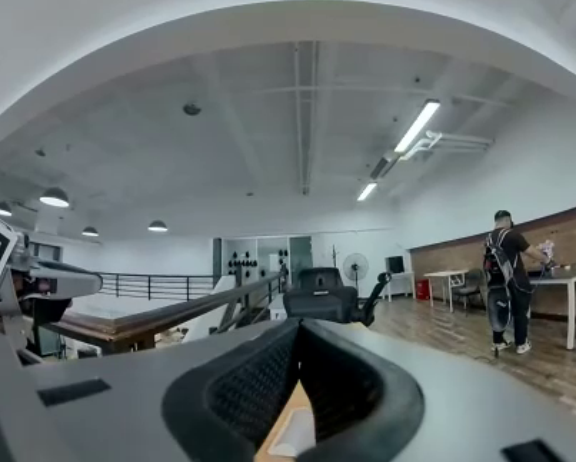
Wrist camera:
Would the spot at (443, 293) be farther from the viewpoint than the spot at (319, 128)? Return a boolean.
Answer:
true
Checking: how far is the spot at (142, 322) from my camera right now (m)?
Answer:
0.63
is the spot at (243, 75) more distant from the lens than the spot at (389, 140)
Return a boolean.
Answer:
false
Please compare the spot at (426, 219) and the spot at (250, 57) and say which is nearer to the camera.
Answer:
spot at (250, 57)
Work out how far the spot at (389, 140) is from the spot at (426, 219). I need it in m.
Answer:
2.36
